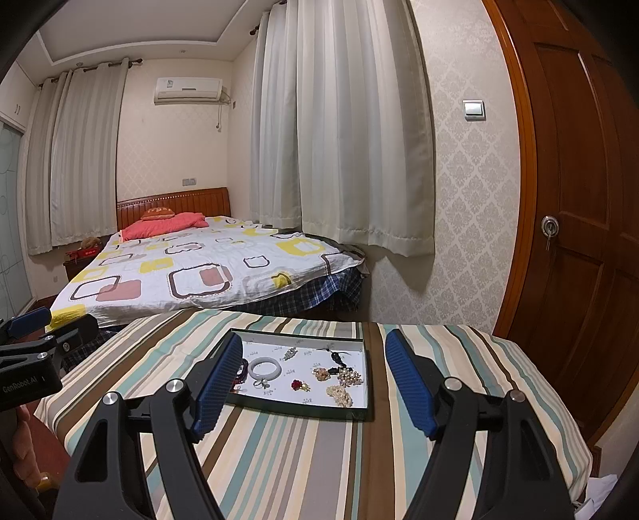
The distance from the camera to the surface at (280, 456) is 11.5 in.
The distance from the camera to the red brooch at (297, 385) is 17.3 in.
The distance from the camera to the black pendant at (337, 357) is 20.6 in.
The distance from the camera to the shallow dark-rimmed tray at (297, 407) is 14.1 in.
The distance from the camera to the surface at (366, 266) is 49.0 in.
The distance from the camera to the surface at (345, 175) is 42.2 in.
